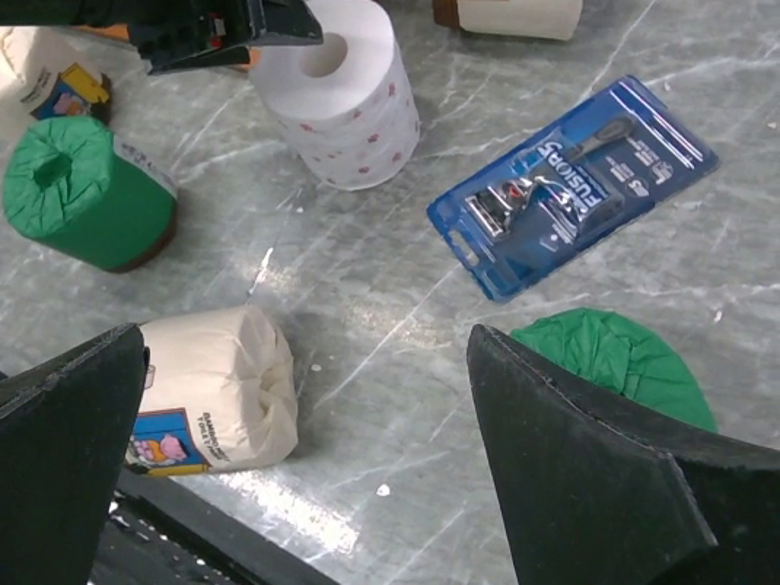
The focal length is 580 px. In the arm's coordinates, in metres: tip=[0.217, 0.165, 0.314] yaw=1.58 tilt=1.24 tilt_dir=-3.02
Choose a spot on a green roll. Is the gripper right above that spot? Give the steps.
Green roll: pixel (613, 359)
Going straight down, the gripper lands at: (452, 429)
Gap right in the picture: about 0.098 m
Gap up in the picture: about 0.024 m
Picture right, in the arm's axes = (cos(yaw), sin(yaw)) = (cos(1.58), sin(1.58)) = (-0.009, 1.000)
Picture up, in the arm's axes = (-sin(yaw), cos(yaw)) = (-1.000, -0.009)
Move = gap right * picture right + gap up * picture up = 0.098 * (-0.009, 1.000) + 0.024 * (-1.000, -0.009) = (-0.025, 0.098) m
New position = tip + move = (0.217, 0.165) + (-0.025, 0.098) = (0.192, 0.263) m
Length of the move = sqrt((-0.025)^2 + 0.098^2) = 0.101 m
Lined up (within 0.02 m)? 0.101 >= 0.02, so no
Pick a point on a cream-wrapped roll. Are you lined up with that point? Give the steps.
Cream-wrapped roll: pixel (217, 390)
Going straight down, the gripper lands at: (452, 429)
Gap right in the picture: about -0.134 m
Gap up in the picture: about 0.018 m
Picture right, in the arm's axes = (cos(yaw), sin(yaw)) = (cos(1.58), sin(1.58)) = (-0.009, 1.000)
Picture up, in the arm's axes = (-sin(yaw), cos(yaw)) = (-1.000, -0.009)
Move = gap right * picture right + gap up * picture up = -0.134 * (-0.009, 1.000) + 0.018 * (-1.000, -0.009) = (-0.017, -0.134) m
New position = tip + move = (0.217, 0.165) + (-0.017, -0.134) = (0.200, 0.031) m
Length of the move = sqrt((-0.017)^2 + (-0.134)^2) = 0.135 m
Lined up (within 0.02 m)? 0.135 >= 0.02, so no
